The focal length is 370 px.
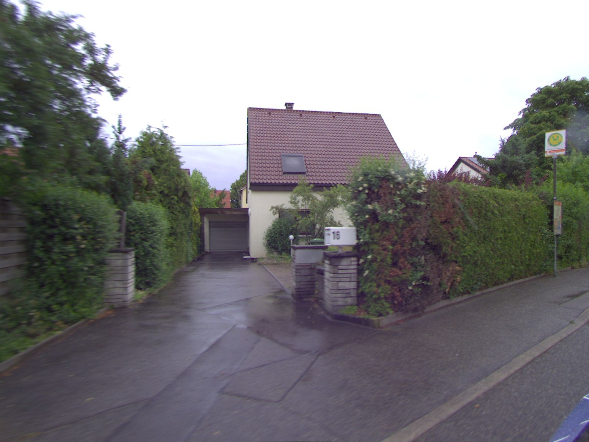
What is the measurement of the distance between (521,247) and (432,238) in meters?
3.58

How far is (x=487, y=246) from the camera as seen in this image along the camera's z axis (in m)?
6.75

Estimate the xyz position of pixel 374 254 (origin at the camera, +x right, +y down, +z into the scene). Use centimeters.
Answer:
(117, 46, 527)

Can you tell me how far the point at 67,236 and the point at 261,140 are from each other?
1606 cm

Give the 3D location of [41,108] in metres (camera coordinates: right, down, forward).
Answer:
(-2.44, -1.04, 3.57)

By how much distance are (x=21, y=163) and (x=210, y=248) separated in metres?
19.2

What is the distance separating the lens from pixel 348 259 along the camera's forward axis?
5574 millimetres

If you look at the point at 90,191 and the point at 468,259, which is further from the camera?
the point at 90,191

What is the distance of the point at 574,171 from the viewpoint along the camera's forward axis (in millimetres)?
13080

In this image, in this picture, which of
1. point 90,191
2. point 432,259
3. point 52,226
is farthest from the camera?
point 90,191

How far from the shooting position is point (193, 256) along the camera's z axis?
63.2ft

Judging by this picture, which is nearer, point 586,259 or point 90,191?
point 90,191

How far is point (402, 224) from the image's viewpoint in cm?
552

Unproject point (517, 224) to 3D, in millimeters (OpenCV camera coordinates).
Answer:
(4657, 69, 7529)

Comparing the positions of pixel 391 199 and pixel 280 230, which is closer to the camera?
pixel 391 199

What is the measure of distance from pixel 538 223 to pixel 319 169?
39.6 ft

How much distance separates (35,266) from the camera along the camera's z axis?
560 centimetres

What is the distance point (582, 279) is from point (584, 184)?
18.9ft

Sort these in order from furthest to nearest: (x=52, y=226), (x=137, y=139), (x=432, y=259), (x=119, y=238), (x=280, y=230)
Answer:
(x=280, y=230) → (x=137, y=139) → (x=119, y=238) → (x=52, y=226) → (x=432, y=259)

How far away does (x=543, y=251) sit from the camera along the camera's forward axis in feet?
28.2

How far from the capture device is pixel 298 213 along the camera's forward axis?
16.6 metres

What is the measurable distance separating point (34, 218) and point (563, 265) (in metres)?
12.5

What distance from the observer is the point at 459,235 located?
604 cm
